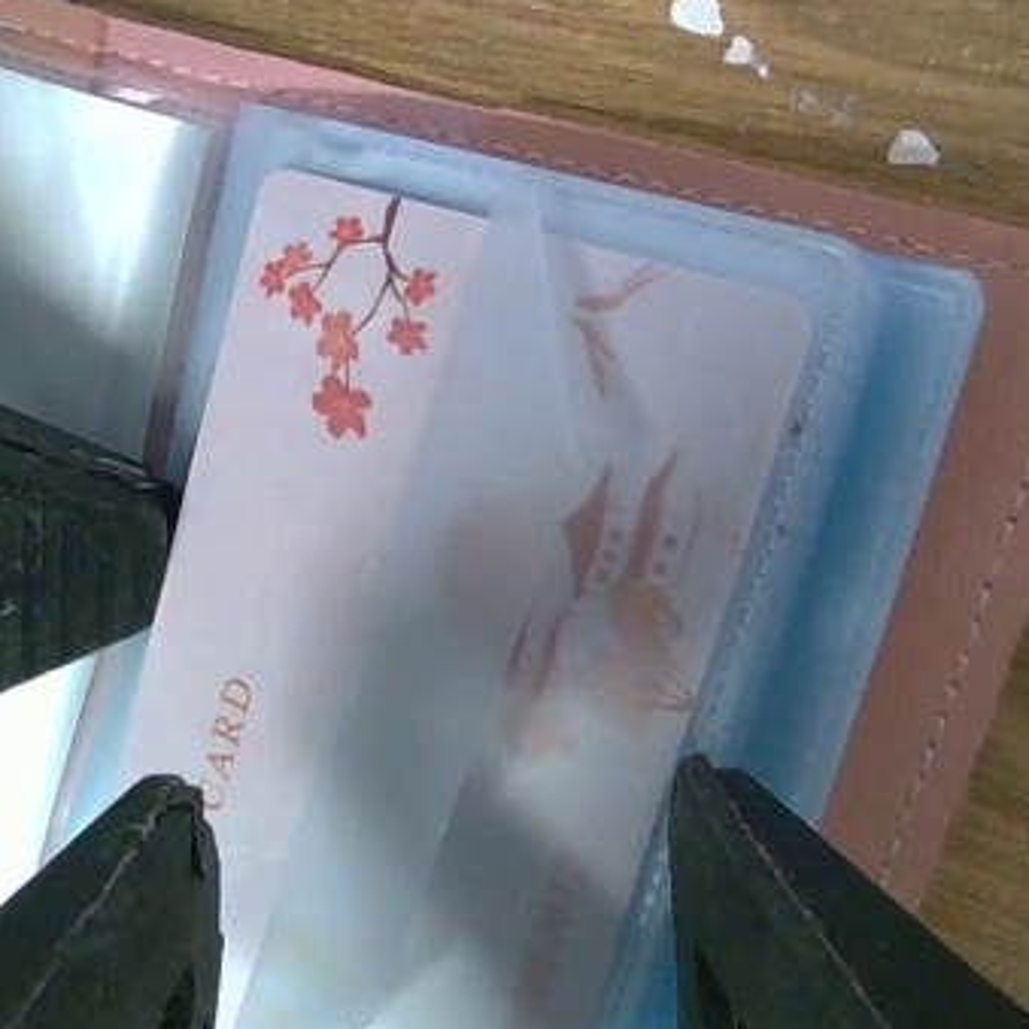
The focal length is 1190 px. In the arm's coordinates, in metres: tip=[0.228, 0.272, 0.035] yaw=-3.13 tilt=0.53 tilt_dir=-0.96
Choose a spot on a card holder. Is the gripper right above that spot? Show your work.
Card holder: at (963, 335)
Spot straight below the gripper: (478, 804)
Gap right in the image ≈ 0.040 m
Gap up in the image ≈ 0.040 m
Image right, in the arm's axes = (cos(yaw), sin(yaw)) = (cos(-3.13), sin(-3.13)) = (-1.000, -0.012)
Image up, in the arm's axes = (-sin(yaw), cos(yaw)) = (0.012, -1.000)
Move = gap right × image right + gap up × image up = 0.040 × (-1.000, -0.012) + 0.040 × (0.012, -1.000) = (-0.040, -0.040) m
Goal = tip + move = (0.228, 0.272) + (-0.040, -0.040) = (0.188, 0.232) m
Length of the move = √((-0.040)² + (-0.040)²) = 0.057 m
Lined up (within 0.02 m)? 0.057 ≥ 0.02, so no
